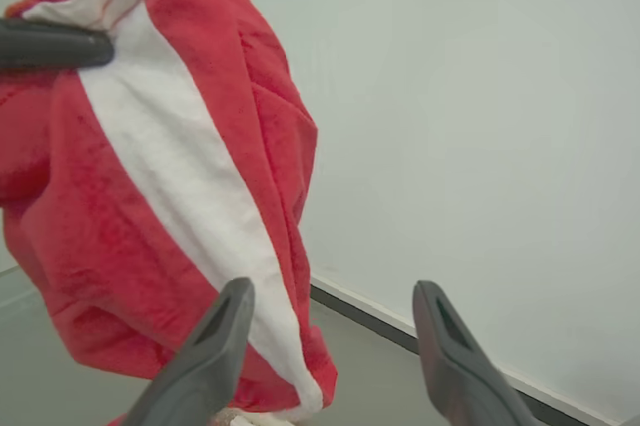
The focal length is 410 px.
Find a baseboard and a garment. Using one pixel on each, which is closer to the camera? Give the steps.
Baseboard: pixel (569, 417), depth ≈ 71.5 cm
Garment: pixel (138, 157), depth ≈ 13.1 cm
Depths: 13.1 < 71.5
Closer: garment
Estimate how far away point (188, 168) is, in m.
0.134
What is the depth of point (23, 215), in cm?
14.1
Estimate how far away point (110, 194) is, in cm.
13.4
